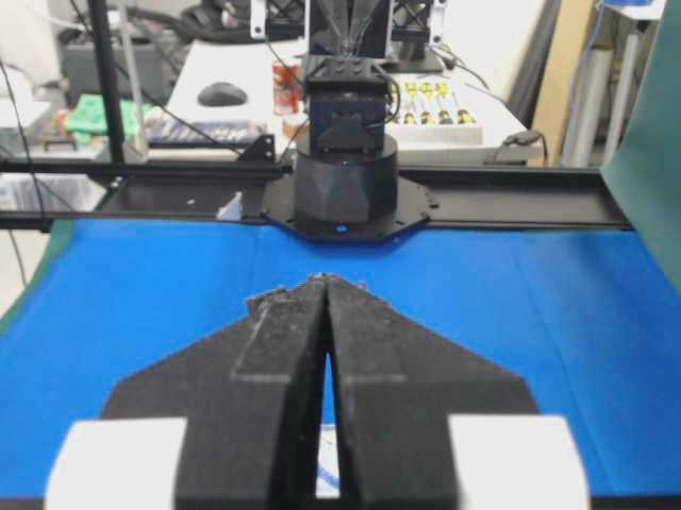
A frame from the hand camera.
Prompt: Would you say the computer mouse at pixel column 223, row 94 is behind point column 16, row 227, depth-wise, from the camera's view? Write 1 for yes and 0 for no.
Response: 1

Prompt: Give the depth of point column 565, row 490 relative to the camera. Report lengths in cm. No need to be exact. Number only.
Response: 8

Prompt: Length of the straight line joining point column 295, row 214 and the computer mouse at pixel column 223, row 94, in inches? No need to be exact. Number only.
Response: 22

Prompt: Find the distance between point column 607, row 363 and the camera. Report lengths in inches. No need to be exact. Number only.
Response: 23

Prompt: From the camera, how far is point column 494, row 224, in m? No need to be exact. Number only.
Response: 0.80

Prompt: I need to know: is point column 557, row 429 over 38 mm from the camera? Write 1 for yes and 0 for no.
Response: 1

